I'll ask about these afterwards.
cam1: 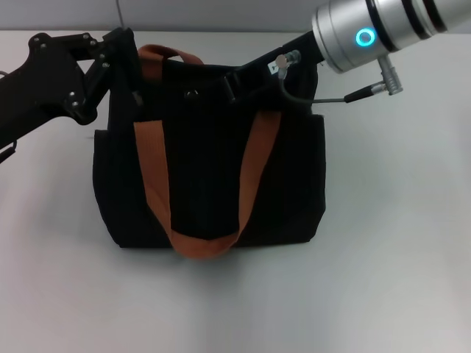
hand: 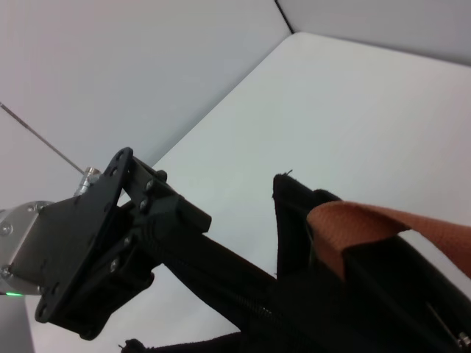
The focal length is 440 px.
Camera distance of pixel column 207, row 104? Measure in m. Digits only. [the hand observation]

0.748

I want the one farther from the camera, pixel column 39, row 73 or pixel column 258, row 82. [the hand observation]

pixel column 258, row 82

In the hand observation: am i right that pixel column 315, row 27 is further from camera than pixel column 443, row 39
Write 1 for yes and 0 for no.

1

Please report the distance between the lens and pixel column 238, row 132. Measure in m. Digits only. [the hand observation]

0.643

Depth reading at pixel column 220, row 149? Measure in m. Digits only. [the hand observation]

0.639

